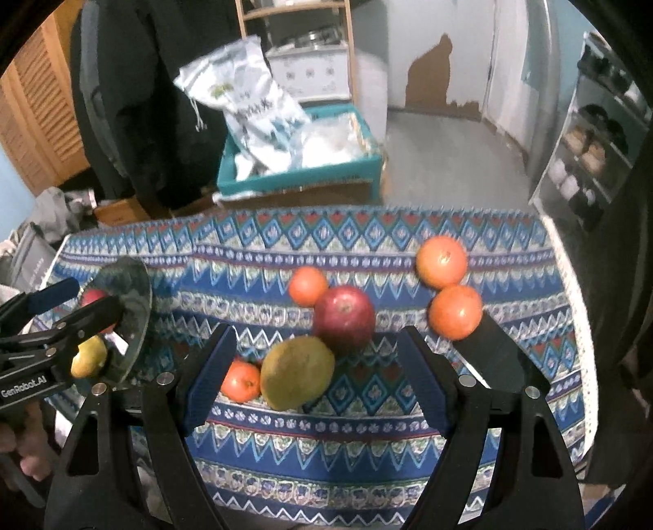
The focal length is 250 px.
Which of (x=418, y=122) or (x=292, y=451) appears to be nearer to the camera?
(x=292, y=451)

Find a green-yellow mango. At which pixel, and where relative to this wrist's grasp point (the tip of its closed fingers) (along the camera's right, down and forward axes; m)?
[298, 373], offset (-0.016, 0.061, 0.080)

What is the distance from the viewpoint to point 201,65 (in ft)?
1.192

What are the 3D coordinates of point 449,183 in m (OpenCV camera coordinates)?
(0.567, -0.341, 0.925)

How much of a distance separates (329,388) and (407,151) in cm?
114.8

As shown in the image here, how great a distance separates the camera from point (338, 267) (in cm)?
33.0

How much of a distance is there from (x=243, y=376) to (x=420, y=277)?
0.768 feet

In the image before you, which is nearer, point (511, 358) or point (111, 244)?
point (511, 358)

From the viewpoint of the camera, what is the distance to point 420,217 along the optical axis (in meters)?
0.336

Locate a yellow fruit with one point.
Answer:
(88,359)

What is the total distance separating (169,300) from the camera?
32.8 centimetres

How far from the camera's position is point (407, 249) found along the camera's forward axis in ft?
1.075

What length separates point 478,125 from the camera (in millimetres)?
1225

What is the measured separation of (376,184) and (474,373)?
426mm

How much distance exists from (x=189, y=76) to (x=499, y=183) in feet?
4.119

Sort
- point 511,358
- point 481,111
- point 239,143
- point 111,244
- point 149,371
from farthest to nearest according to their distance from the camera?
point 481,111
point 239,143
point 111,244
point 149,371
point 511,358

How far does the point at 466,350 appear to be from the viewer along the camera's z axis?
0.807 ft

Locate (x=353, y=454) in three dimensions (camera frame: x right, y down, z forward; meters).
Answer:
(0.039, 0.195, 0.200)

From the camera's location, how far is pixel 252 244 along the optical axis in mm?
352
